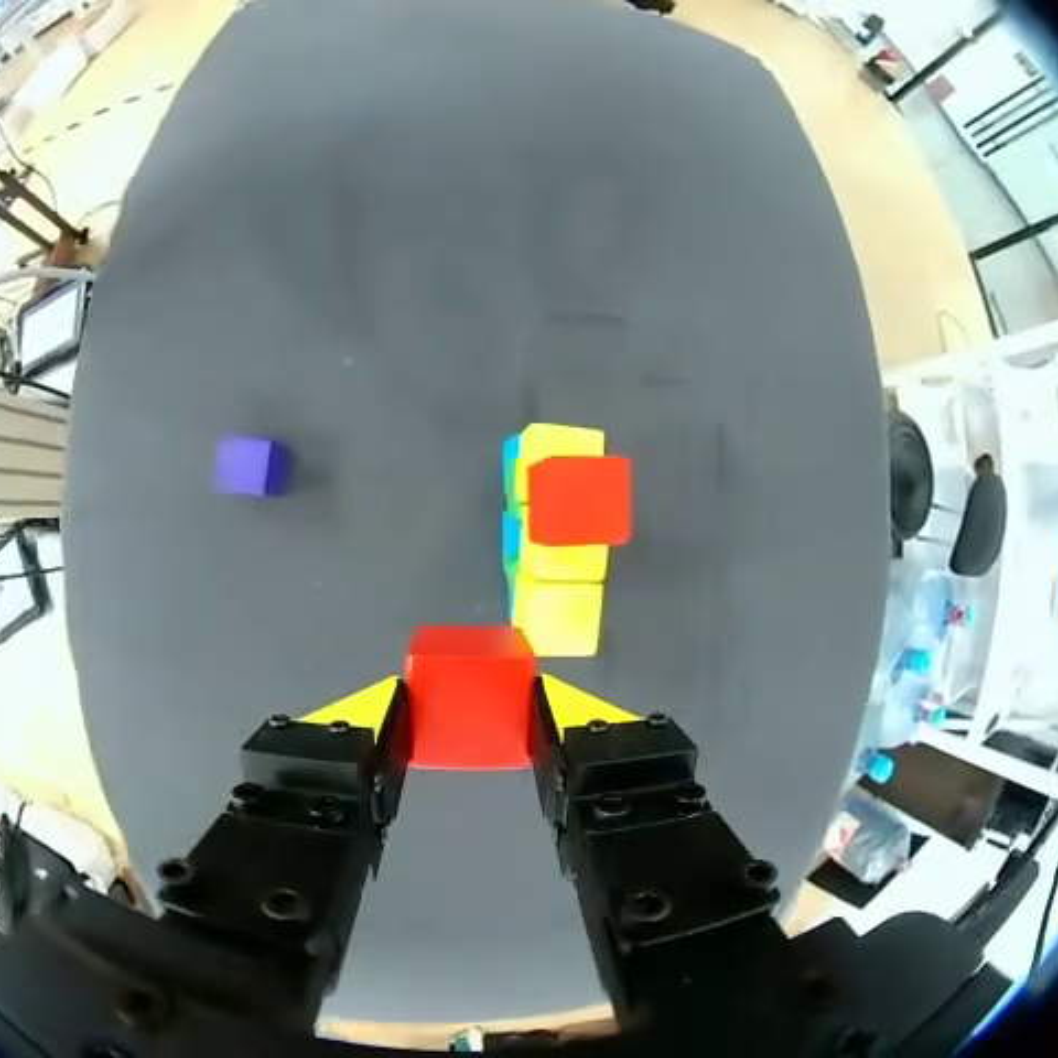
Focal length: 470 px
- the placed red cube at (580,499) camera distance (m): 0.151
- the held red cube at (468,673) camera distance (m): 0.101
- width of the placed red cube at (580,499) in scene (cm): 3.6
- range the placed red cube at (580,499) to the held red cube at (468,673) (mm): 74
